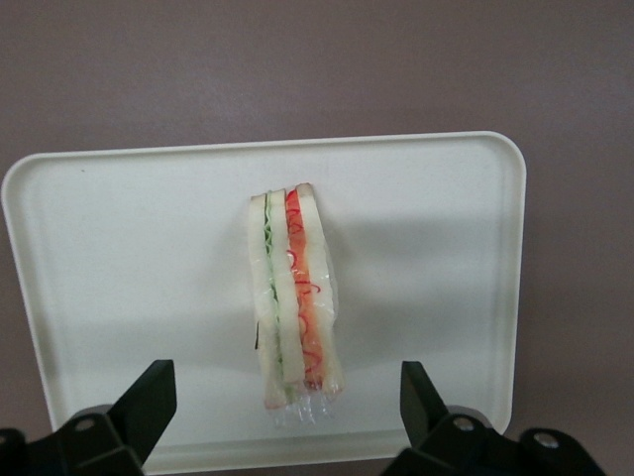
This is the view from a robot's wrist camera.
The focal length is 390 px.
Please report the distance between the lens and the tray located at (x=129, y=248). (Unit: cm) 29
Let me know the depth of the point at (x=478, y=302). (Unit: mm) 313
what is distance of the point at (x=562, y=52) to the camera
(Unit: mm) 279
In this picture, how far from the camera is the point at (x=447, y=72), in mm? 278
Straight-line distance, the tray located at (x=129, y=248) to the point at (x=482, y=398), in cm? 32
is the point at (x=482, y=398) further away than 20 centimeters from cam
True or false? true
